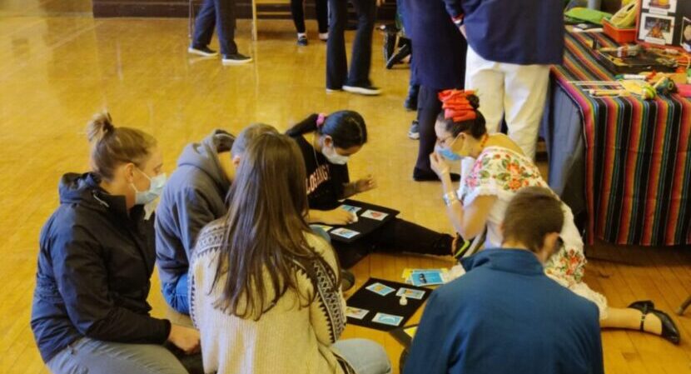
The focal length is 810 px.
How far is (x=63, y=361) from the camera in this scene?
2.25 metres

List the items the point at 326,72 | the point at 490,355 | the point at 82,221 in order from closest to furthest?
the point at 490,355, the point at 82,221, the point at 326,72

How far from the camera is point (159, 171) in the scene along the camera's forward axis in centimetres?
247

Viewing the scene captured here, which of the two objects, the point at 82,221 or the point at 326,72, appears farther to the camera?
the point at 326,72

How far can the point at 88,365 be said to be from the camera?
2.24m

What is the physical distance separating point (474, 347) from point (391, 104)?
413 cm

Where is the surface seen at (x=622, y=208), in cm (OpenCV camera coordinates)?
(115, 9, 337)

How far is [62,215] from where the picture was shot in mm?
2195

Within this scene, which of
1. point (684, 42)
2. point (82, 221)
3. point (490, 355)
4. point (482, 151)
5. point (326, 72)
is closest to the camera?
point (490, 355)

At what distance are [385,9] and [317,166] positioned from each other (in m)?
5.75

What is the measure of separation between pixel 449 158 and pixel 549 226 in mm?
1321

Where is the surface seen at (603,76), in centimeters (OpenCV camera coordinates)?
(120, -51, 376)

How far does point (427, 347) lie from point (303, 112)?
12.6ft

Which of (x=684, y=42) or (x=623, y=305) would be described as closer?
(x=623, y=305)

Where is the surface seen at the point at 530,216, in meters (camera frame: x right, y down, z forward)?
(0.43, 0.07, 1.86)

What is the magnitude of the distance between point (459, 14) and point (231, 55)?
3.56 meters

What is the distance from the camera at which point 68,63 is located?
22.6 ft

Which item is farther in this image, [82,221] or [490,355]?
[82,221]

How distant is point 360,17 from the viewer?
5754 millimetres

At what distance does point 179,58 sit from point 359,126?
14.2 ft

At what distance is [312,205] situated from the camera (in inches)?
136

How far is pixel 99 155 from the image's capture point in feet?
7.59

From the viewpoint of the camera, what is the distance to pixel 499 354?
68.1 inches
